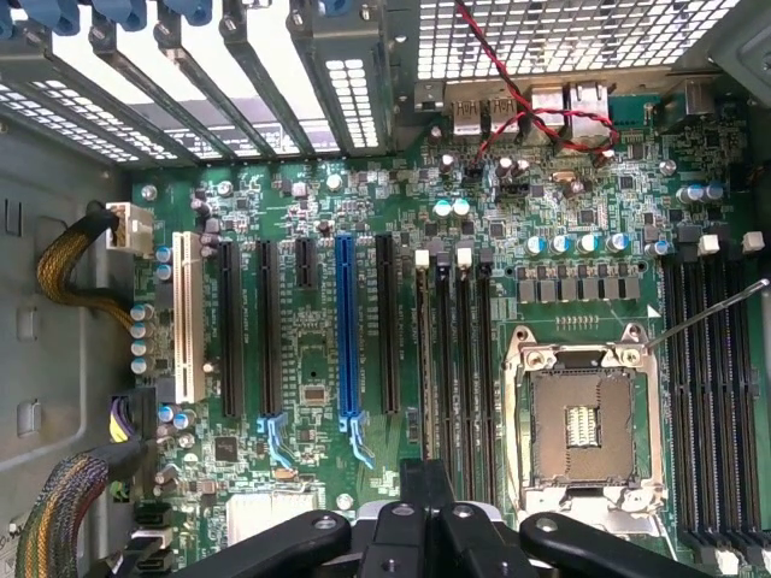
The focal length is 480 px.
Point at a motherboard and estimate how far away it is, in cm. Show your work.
Pixel: (453, 304)
Edge pixels: (134, 335), (760, 335)
Apparent span = 760 - 134 = 626 px
Real span ≈ 31.8 cm
Distance from the camera = focal length * real span / apparent span = 480 * 31.8 / 626 = 24.4 cm
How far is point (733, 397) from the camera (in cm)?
23.4
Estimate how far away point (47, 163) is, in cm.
20.7
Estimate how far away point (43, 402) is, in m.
0.200
